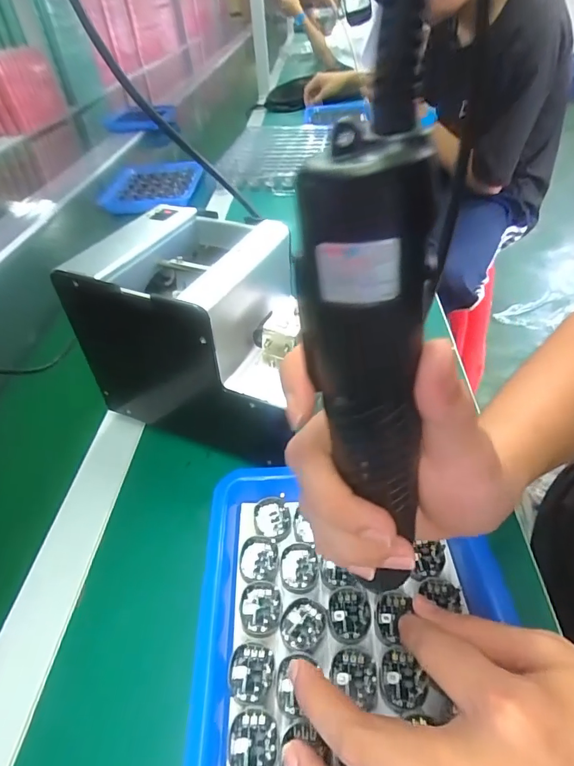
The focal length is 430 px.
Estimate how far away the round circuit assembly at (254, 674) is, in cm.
23.0
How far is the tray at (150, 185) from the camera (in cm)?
85.5
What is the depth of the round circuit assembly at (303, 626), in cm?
24.7
